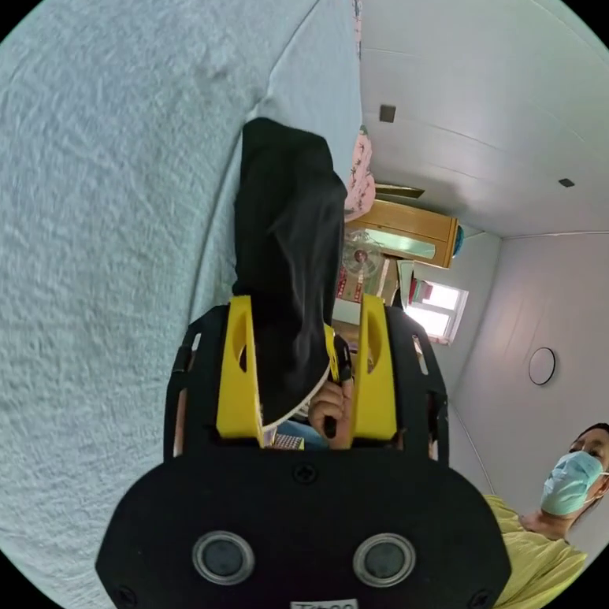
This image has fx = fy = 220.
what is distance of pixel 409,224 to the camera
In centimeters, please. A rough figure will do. around 258 centimeters
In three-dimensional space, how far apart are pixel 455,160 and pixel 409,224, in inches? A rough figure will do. around 50 inches
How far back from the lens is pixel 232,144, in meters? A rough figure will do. around 0.15 meters
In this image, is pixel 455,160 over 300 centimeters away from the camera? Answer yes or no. no
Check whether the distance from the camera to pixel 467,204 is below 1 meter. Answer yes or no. no
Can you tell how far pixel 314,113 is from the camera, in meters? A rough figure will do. around 0.27 meters
